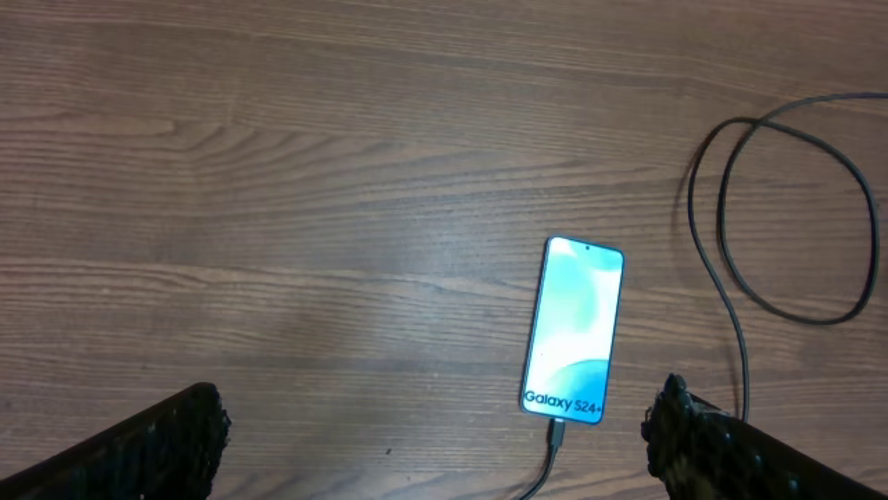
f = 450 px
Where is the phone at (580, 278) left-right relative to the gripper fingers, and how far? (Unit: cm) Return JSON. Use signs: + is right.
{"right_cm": 12.3}

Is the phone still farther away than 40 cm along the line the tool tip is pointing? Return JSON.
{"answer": false}

